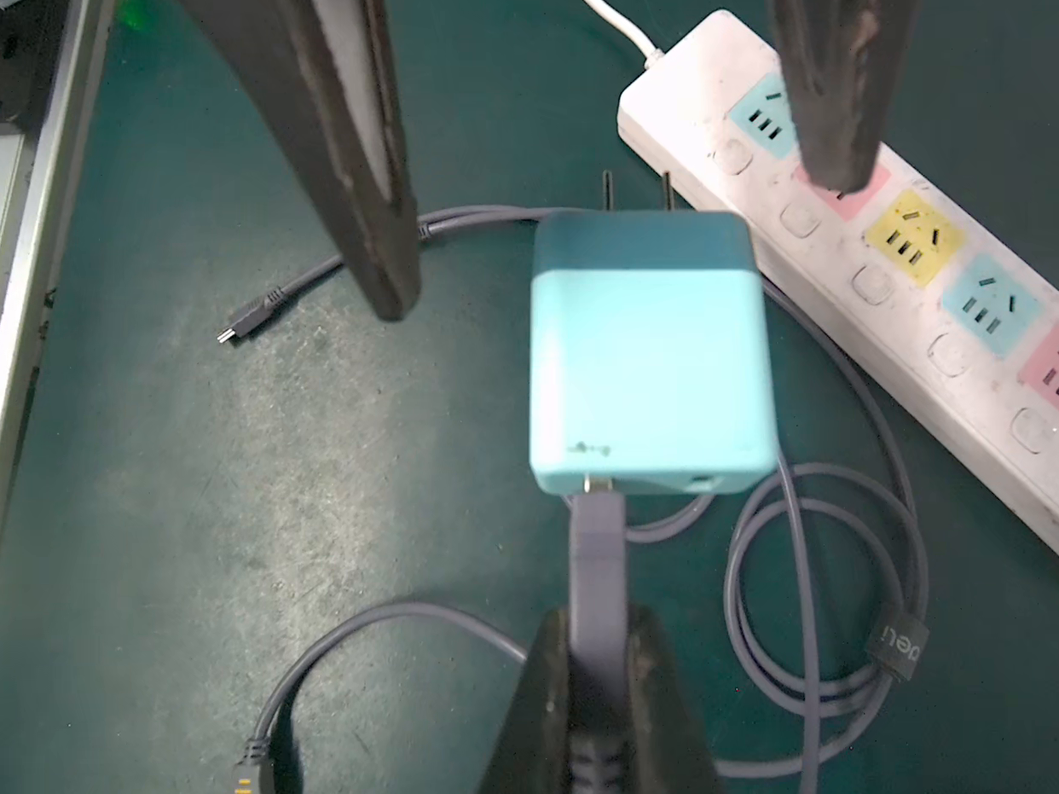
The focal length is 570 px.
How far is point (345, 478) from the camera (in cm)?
26.0
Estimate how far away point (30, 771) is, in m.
0.225
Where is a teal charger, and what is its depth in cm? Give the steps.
Location: (650, 368)
Opposite edges: (530, 353), (767, 351)
Span in pixels = √((767 - 530)² + (353 - 351)²) = 237 px
Physical span ≈ 3.8 cm
Distance = focal length · physical span / span in pixels = 570 · 3.8 / 237 = 9.1 cm
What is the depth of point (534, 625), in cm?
24.4
